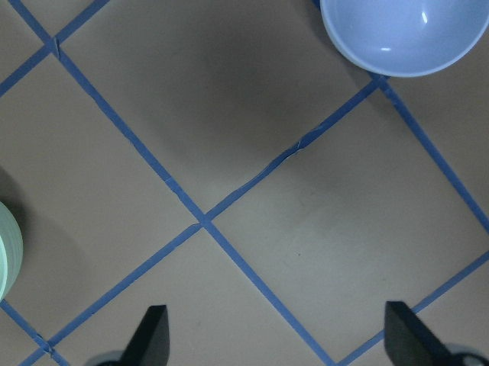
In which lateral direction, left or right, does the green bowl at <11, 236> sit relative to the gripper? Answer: left
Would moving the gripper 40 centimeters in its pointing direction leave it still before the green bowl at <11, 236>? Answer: no
